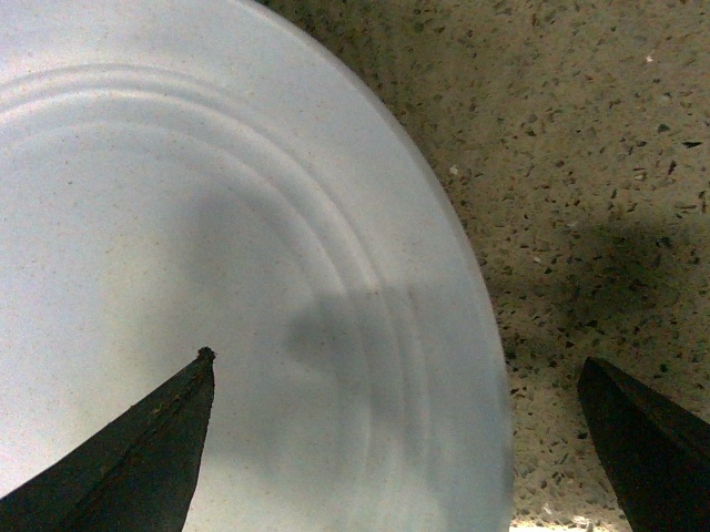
How far away does the blue plate at (201, 255) sit from the point where this was shot?
(1) 5.6 centimeters (2) 11.8 centimeters
(2)
Find the distance between the point at (89, 81) and the camera.
(1) 23.4 centimeters (2) 11.4 centimeters (3) 48.1 centimeters (4) 5.5 centimeters
(2)
Give me the depth of the point at (82, 295).
(1) 3.7 centimeters (2) 2.1 centimeters (3) 6.8 centimeters (4) 12.3 centimeters
(4)
Which is the more distant of the point at (539, 218) and the point at (125, 443)?
(1) the point at (539, 218) (2) the point at (125, 443)
(1)
